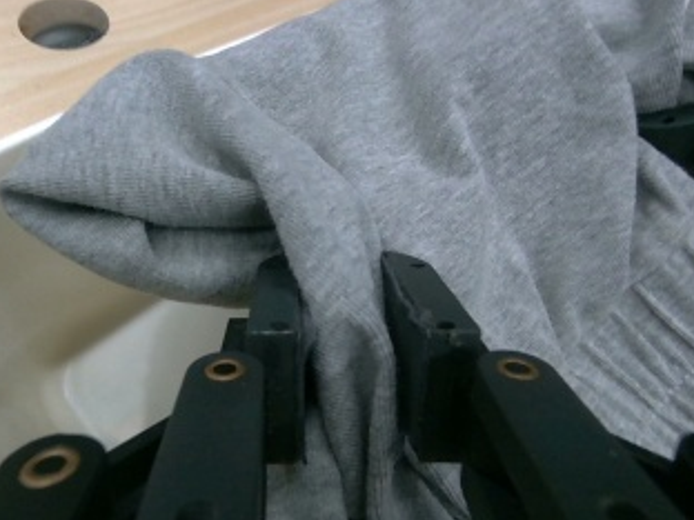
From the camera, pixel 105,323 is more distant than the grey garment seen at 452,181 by 7 cm.
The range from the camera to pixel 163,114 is 9 cm.
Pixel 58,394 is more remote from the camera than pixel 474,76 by 5 cm.
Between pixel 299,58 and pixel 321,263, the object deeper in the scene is pixel 299,58.
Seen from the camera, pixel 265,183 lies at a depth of 8 cm.
